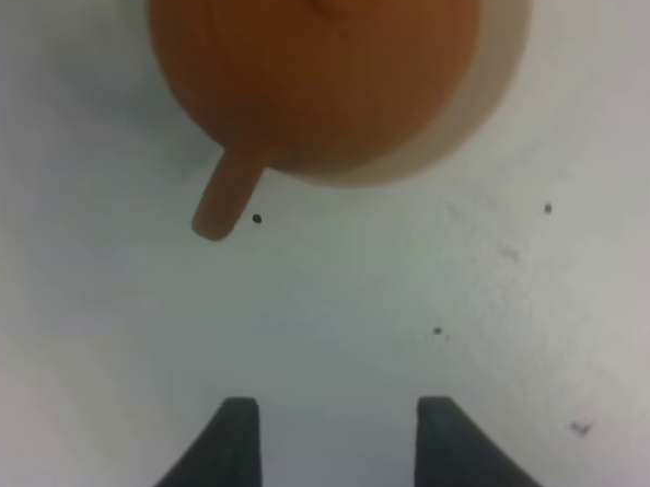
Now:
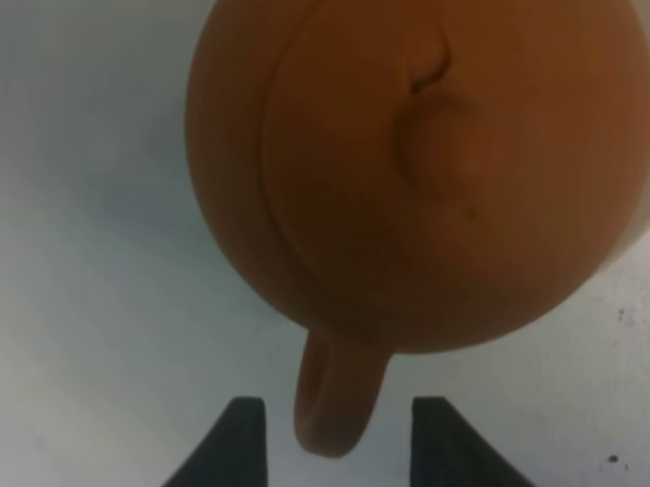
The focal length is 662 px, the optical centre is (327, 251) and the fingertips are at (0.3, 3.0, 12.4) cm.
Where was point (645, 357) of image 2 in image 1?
[469, 248]
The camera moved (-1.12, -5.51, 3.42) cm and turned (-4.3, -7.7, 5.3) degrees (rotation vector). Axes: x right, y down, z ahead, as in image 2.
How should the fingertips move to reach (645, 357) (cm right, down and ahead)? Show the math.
Match in image 1: (469, 248)
Lens distortion: small
With the camera's turn undone = (469, 248) rotated by (4.3, 7.7, -5.3) degrees = (563, 179)
Parallax in y = 179 - 357 = -178 px
Pixels from centre = 179 - 251 = -72 px
Depth = (focal length * move down - pixels from centre * move ahead) / parallax = (662 * (-5.51) - (-72) * 3.42) / (-178) = (-3647.62 - (-246.24)) / (-178) = -3401.38 / (-178) = 19.1 cm
Right of the camera ≈ 9.0 cm
Down from the camera ≈ 3.0 cm
From the fingertips = (right, down, depth) - fingertips = (9.0, 3.0, 19.1) - (0.3, 3.0, 12.4) = (8.7, 0.0, 6.7) cm
Between the fingers? no
